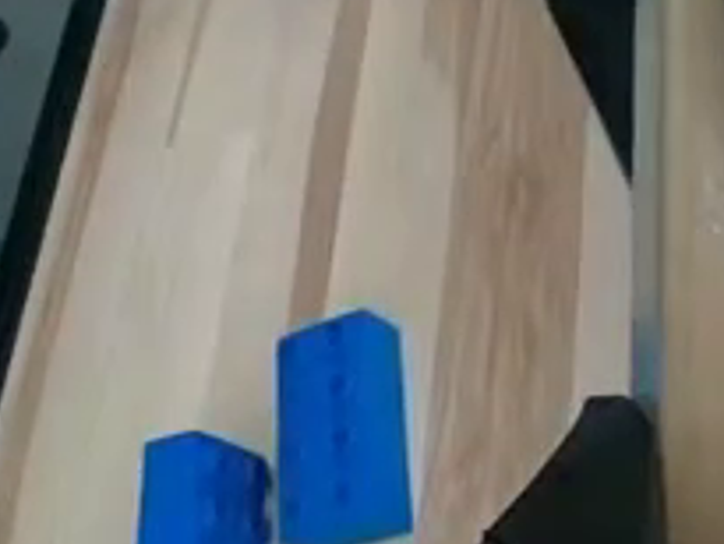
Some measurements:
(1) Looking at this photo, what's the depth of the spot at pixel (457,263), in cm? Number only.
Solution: 35.5
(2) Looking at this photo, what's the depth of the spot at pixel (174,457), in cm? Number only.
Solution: 34.5
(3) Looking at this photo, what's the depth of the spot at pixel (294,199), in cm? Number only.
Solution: 40.7
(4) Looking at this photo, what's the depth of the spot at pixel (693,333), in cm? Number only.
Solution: 9.1
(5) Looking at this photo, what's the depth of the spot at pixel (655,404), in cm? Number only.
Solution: 9.3
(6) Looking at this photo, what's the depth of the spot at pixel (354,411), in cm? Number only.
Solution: 32.8
